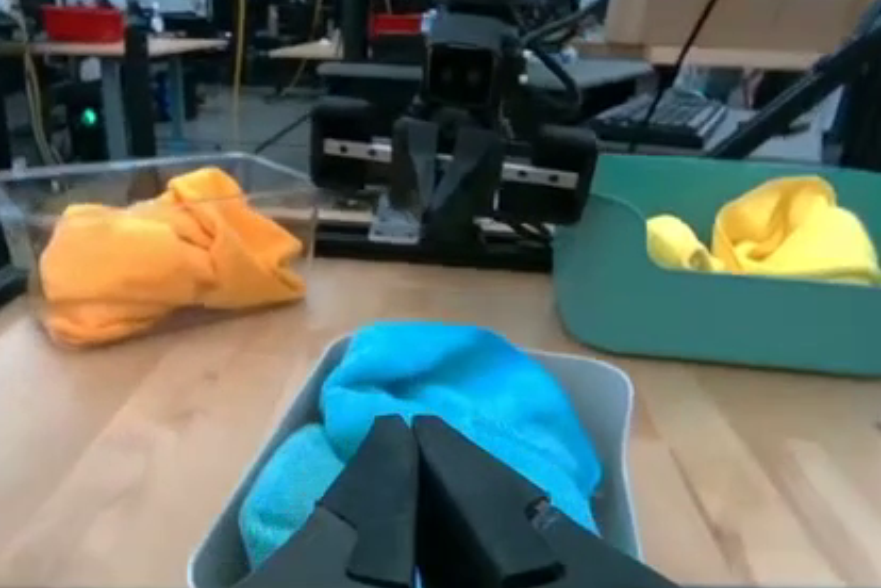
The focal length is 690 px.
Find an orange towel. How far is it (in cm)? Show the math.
Position in the image: (173, 252)
Opposite edges: (42, 281), (278, 227)
Span in pixels = √((278 - 42)² + (281 - 227)²) = 242 px
Real span ≈ 18.5 cm
Depth = focal length · real span / span in pixels = 690 · 18.5 / 242 = 52.7 cm
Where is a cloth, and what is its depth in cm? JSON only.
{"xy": [788, 235], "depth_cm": 53.0}
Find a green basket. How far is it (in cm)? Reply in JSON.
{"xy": [641, 309], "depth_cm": 48.2}
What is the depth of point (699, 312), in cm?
47.2
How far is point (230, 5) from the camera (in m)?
5.136
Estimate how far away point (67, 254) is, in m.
0.487
